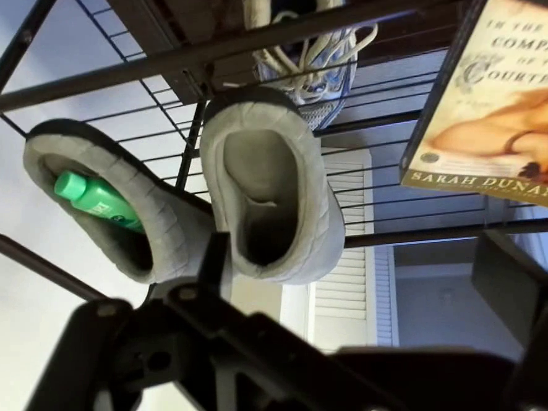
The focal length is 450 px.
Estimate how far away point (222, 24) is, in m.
0.676
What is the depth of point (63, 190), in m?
0.363
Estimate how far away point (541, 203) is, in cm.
36.1
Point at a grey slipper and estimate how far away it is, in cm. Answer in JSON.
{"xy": [156, 257], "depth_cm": 40.4}
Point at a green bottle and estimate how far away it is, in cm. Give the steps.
Position in the image: (95, 198)
Edges: (56, 181), (134, 211)
Apparent size = √((134 − 56)² + (211 − 181)²) = 84 px
True size ≈ 6.9 cm
Distance = focal length × true size / apparent size = 450 × 6.9 / 84 = 37.0 cm
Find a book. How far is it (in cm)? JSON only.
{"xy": [546, 96], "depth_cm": 28.6}
